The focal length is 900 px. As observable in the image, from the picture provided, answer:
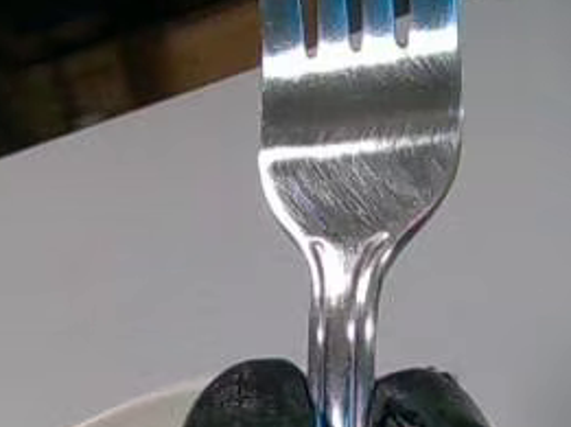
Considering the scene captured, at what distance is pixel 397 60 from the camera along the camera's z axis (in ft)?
0.42

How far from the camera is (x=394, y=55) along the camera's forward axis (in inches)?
5.00

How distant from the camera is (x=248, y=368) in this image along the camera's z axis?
9.3 centimetres

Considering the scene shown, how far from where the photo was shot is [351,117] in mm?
124

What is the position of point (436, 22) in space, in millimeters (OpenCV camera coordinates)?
(21, -26, 127)

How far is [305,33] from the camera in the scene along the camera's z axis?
5.10 inches

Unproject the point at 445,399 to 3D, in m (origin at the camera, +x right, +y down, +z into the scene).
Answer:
(0.015, 0.017, 0.082)

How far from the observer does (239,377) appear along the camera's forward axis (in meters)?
0.09

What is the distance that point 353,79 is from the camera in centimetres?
12.7

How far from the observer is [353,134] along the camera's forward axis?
123mm

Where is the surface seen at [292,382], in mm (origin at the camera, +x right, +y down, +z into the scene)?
(1, 17, 91)

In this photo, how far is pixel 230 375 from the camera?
9.1 centimetres
